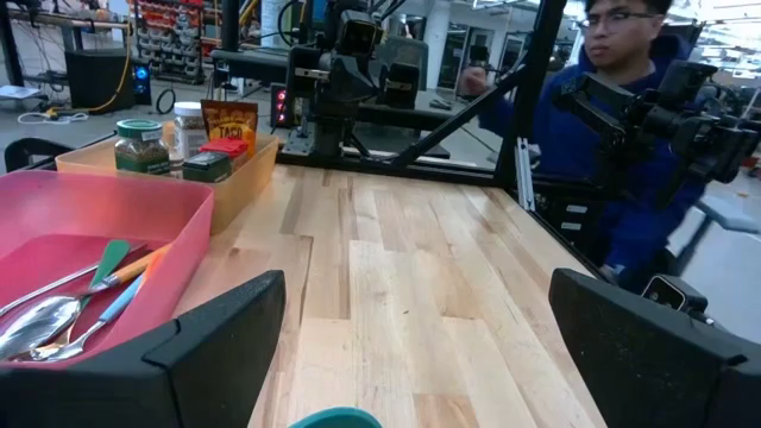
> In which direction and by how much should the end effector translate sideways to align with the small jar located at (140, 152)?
The side offset from the fingertips to the small jar located at (140, 152) works out to 28 cm left.
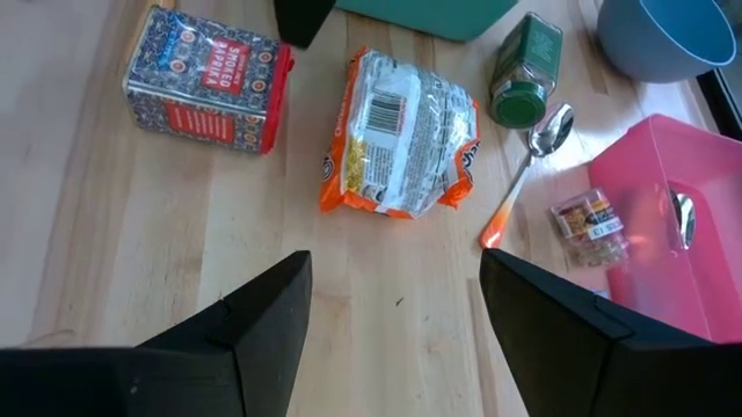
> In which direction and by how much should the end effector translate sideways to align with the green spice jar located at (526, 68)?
The side offset from the fingertips to the green spice jar located at (526, 68) works out to 12 cm right.
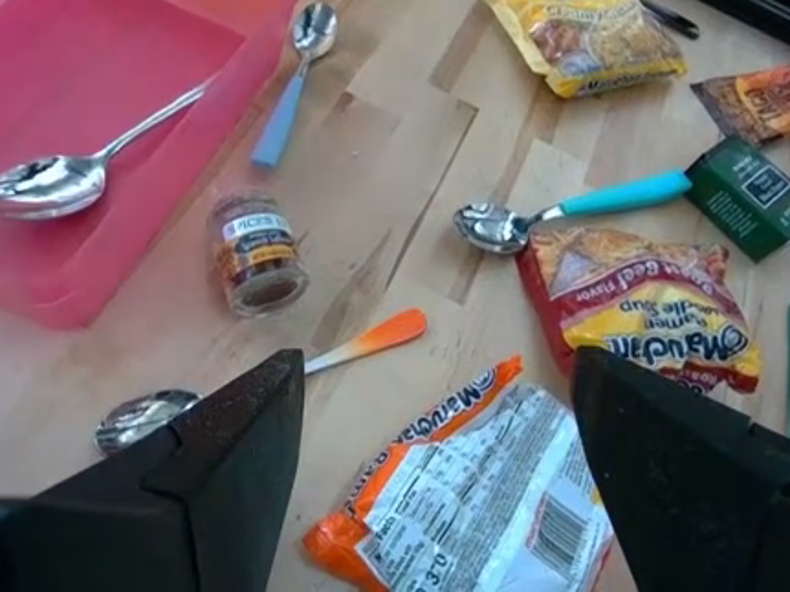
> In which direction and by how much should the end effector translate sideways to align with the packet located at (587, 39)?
The side offset from the fingertips to the packet located at (587, 39) works out to 14 cm right.
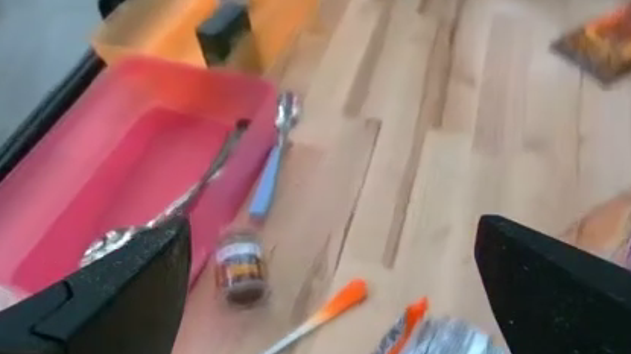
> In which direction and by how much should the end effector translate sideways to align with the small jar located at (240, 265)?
The side offset from the fingertips to the small jar located at (240, 265) works out to 5 cm left.
